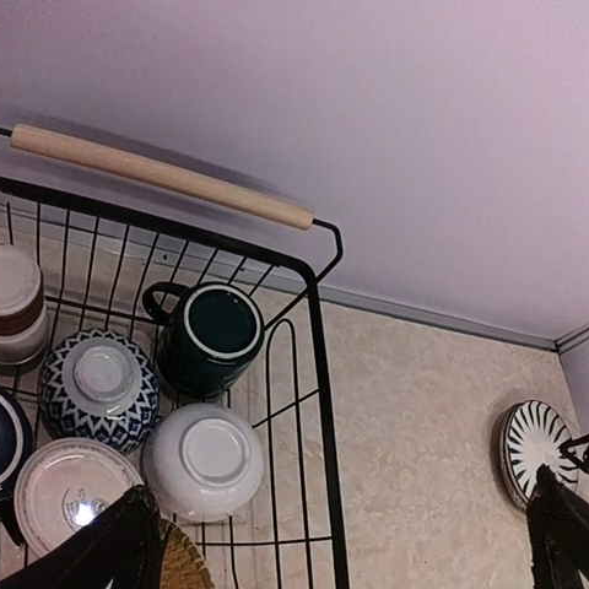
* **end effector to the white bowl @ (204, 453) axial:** 17.4 cm
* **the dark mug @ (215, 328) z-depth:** 35.2 cm
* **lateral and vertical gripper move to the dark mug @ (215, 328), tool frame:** Left by 10.2 cm; down by 9.2 cm
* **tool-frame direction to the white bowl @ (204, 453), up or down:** Down
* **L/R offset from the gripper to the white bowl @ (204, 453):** Left by 10.8 cm
